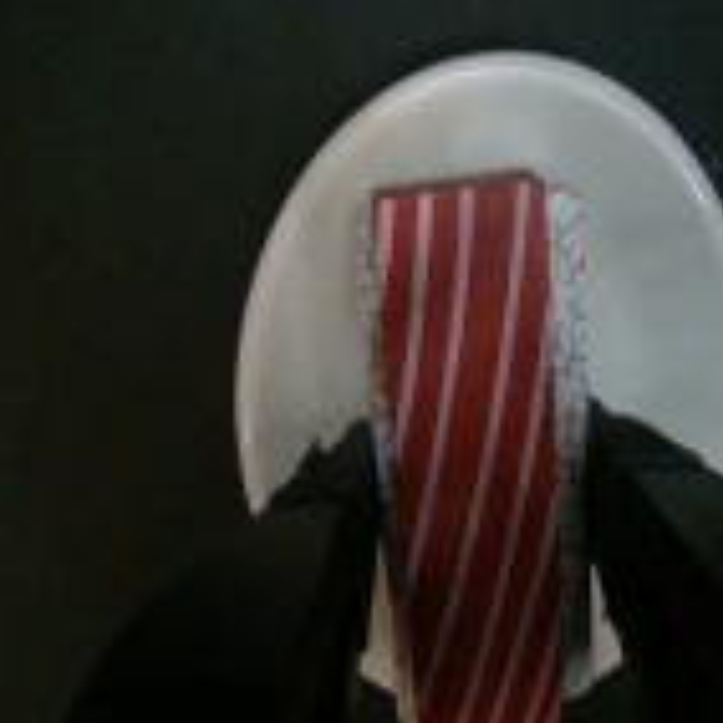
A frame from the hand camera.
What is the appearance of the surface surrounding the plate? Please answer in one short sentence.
The surrounding surface is very dark, nearly black.
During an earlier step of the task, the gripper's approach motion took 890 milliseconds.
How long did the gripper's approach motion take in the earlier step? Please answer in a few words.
890 milliseconds
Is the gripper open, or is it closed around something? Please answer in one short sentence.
The gripper is closed around an item.
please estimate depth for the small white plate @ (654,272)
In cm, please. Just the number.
14.9
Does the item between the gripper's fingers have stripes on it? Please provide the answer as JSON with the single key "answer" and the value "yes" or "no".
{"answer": "yes"}
